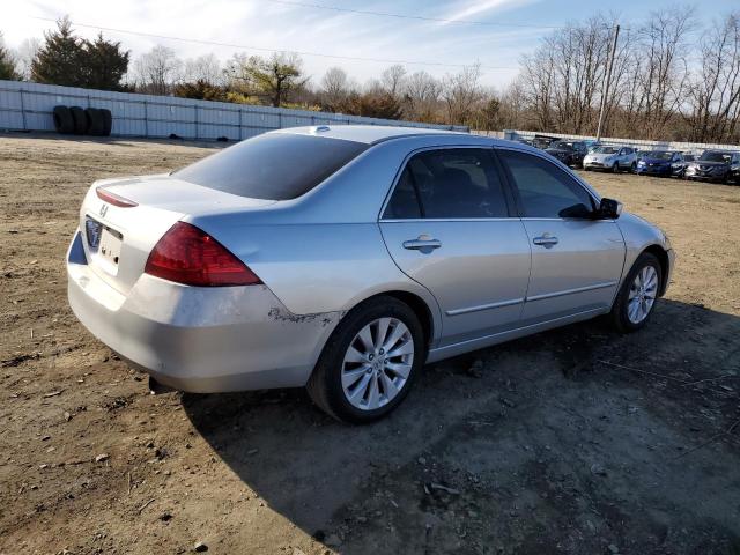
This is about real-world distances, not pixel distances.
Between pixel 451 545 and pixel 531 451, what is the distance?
913mm

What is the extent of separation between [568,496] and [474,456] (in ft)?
1.63

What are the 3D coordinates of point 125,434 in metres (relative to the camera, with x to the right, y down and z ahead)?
(-1.28, 0.82, 2.95)

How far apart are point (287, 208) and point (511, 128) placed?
62.6m

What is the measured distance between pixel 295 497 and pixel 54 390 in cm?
169

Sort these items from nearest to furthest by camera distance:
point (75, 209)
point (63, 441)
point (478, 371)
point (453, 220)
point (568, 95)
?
point (63, 441)
point (453, 220)
point (478, 371)
point (75, 209)
point (568, 95)

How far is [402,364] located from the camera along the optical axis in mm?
3275

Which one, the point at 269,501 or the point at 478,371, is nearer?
the point at 269,501

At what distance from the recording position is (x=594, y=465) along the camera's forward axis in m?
3.01

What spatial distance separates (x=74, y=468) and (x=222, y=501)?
744mm

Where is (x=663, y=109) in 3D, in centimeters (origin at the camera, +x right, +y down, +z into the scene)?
(3056, -1754, 5888)

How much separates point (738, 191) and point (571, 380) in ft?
84.6

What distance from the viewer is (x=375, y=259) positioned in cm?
293

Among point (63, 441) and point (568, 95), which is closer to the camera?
point (63, 441)

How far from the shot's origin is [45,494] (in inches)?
97.3

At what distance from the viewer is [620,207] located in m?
4.44

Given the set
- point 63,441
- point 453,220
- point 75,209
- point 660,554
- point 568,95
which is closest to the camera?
point 660,554

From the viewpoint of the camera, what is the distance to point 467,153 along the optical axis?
146 inches

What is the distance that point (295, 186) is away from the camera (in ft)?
9.80

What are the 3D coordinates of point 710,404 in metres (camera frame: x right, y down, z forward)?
(2.28, 0.85, 3.79)

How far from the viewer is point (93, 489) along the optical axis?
2.53 m

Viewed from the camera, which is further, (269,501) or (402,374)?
(402,374)

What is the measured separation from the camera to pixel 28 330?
159 inches
